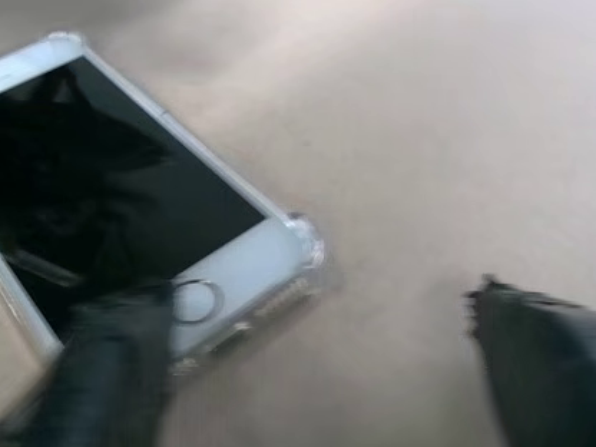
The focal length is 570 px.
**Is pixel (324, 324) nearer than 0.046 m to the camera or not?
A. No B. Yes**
A

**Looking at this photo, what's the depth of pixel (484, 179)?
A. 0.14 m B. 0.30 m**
A

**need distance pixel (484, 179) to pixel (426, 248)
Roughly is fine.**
0.03 m

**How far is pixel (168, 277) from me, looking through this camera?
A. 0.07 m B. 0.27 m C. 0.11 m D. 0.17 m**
C

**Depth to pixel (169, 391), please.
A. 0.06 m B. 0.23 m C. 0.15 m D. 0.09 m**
D

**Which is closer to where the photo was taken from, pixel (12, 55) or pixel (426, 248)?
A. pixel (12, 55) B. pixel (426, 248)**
B

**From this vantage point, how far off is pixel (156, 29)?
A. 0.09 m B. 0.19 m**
B

